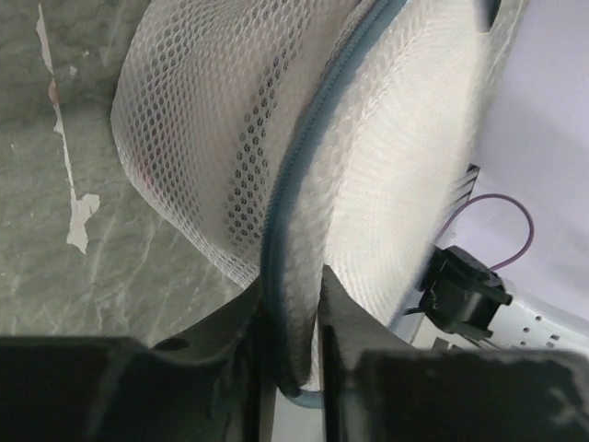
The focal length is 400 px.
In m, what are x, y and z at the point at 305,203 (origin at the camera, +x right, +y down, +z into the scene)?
(0.003, -0.004, 0.091)

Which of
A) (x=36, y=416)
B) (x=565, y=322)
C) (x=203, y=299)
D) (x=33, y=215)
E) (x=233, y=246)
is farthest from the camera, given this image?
(x=565, y=322)

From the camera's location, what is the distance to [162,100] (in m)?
0.158

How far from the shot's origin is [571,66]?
553 mm

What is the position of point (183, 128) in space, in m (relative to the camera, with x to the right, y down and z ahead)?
(-0.041, -0.035, 0.152)

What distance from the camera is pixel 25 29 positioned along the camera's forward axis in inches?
6.04

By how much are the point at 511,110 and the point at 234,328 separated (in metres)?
0.686

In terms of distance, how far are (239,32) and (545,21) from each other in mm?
619

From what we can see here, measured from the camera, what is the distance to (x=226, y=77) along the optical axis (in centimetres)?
13.7

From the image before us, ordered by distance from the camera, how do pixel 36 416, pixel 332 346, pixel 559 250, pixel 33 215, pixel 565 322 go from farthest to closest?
1. pixel 559 250
2. pixel 565 322
3. pixel 33 215
4. pixel 332 346
5. pixel 36 416

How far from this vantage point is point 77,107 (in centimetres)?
17.9

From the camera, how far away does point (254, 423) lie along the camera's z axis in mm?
79

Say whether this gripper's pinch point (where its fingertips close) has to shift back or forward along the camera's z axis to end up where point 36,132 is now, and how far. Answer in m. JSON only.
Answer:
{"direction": "forward", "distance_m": 0.022}

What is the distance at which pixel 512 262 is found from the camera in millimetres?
703

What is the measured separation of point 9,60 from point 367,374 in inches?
7.11

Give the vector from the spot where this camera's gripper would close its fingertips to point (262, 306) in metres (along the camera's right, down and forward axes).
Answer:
(-0.010, 0.003, -0.049)

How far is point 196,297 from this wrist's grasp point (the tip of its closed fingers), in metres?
0.166

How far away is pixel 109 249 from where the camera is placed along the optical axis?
0.223 m

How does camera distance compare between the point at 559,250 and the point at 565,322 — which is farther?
the point at 559,250

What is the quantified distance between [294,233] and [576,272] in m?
0.722

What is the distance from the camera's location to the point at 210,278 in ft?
0.969

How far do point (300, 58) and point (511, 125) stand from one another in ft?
2.087

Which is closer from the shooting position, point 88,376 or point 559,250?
point 88,376

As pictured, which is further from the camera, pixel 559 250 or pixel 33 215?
pixel 559 250

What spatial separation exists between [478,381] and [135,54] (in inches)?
7.10

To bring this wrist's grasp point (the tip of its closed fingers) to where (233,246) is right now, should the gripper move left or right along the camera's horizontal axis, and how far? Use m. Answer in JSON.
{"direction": "left", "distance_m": 0.025}

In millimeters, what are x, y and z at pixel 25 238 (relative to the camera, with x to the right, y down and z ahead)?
(-123, 8, 188)
